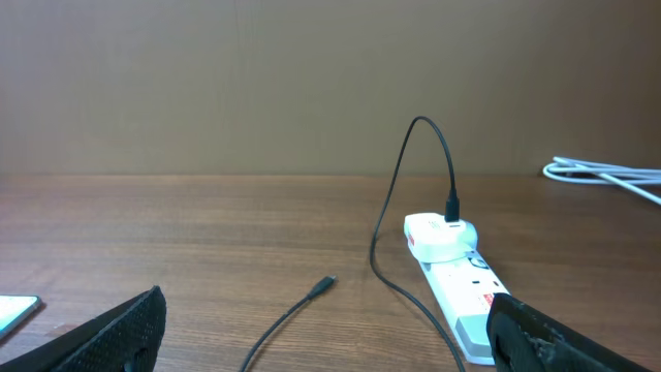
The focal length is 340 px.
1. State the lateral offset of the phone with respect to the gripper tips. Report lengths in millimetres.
left by 323 millimeters
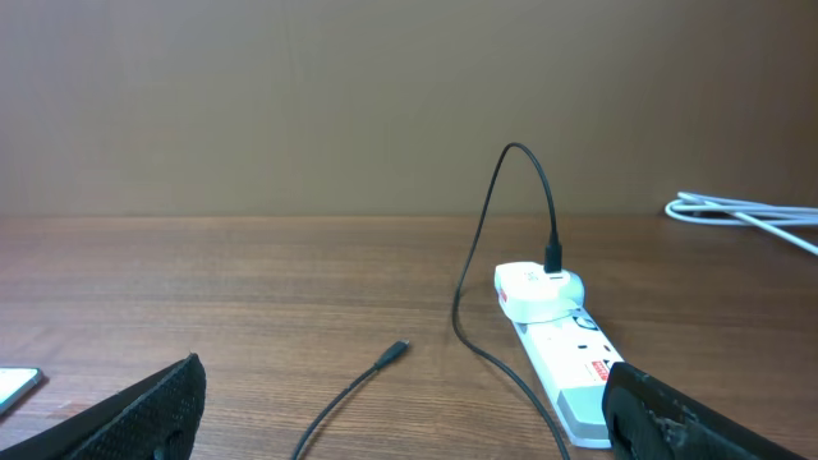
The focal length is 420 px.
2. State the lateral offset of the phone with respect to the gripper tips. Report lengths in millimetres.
left by 317 millimeters
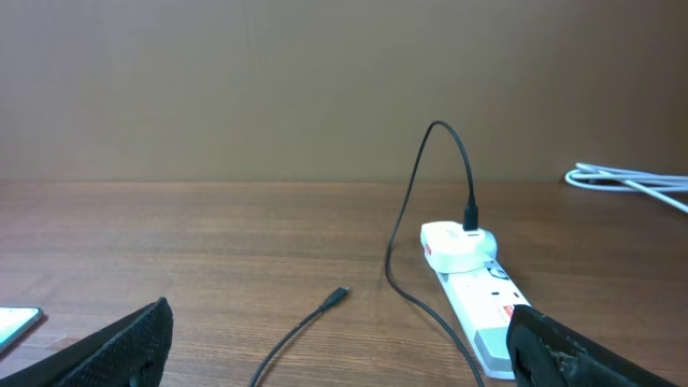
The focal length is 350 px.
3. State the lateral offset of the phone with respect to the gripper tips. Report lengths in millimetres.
left by 323 millimeters
